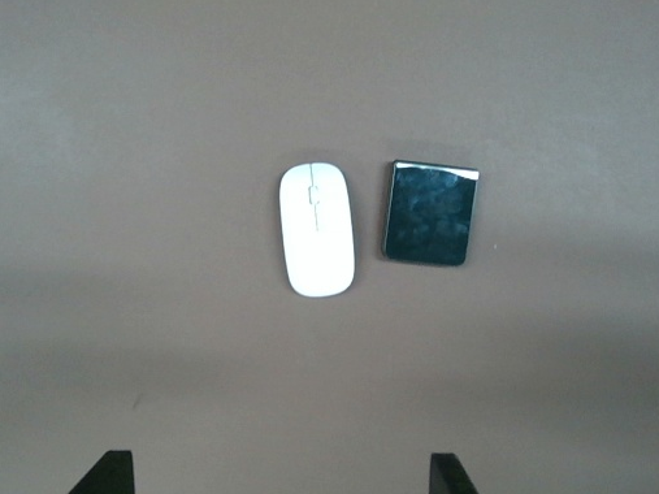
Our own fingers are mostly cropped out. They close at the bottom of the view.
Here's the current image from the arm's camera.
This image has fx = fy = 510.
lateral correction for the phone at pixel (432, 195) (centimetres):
right: 11
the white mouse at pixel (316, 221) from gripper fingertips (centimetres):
28
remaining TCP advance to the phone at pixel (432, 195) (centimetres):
27
